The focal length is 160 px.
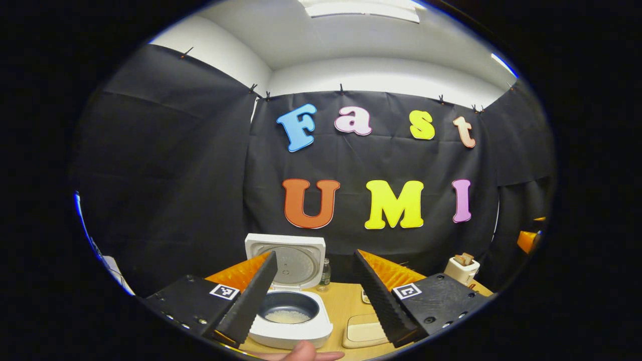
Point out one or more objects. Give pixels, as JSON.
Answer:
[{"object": "white toaster", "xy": [461, 268]}, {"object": "clear plastic bottle", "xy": [325, 274]}, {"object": "light wooden table", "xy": [346, 303]}, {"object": "pale rectangular container", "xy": [365, 332]}]

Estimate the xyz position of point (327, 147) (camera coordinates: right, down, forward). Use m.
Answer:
(0.045, -0.221, 0.893)

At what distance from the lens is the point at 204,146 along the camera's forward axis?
25.37 inches

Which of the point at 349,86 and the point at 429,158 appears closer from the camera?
the point at 429,158

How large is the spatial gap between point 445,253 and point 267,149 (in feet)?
4.379

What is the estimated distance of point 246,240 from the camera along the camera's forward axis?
35.9cm

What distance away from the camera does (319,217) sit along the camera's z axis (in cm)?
82.6

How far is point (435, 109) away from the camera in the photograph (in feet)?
2.551

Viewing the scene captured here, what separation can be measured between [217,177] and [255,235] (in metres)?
0.530

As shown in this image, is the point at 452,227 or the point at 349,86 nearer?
the point at 452,227

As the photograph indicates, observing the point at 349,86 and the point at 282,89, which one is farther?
the point at 282,89

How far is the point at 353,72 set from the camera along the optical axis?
1130mm

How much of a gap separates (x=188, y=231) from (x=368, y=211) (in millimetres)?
909

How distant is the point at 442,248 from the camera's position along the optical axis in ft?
2.164

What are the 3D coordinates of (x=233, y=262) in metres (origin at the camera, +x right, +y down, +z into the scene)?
(-0.494, 0.527, 0.708)

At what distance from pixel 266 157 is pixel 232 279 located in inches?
36.03

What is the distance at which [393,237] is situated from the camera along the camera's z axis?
0.734 metres

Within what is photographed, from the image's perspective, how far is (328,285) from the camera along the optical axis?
0.609 metres
